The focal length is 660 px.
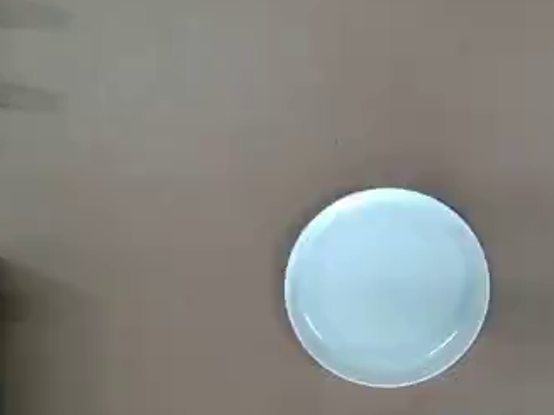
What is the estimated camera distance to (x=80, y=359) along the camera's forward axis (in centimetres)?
64.1

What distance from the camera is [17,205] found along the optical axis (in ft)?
2.06

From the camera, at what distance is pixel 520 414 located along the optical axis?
607 millimetres

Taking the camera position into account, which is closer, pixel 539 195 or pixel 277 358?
pixel 539 195

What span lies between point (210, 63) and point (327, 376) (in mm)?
309

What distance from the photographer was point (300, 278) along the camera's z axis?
0.60 m

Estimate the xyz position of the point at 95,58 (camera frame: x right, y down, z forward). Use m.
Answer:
(-0.159, -0.132, 0.605)

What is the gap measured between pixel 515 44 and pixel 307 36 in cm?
18.4

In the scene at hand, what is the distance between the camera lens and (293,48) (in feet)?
1.92

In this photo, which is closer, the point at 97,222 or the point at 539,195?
the point at 539,195

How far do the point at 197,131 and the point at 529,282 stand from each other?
1.099 ft

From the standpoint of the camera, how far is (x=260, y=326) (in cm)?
62.0

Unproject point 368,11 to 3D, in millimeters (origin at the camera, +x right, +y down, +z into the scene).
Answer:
(81, -172, 576)

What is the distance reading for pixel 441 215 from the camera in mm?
572

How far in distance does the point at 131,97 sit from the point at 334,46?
0.19 metres

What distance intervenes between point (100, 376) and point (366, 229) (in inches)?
11.49

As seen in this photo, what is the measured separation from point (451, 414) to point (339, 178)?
0.823 ft

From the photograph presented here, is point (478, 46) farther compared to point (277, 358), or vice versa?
point (277, 358)

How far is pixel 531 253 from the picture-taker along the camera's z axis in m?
0.59

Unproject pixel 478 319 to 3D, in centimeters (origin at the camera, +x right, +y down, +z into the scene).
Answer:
(18.4, 10.2, 58.2)

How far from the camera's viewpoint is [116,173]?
2.020 ft
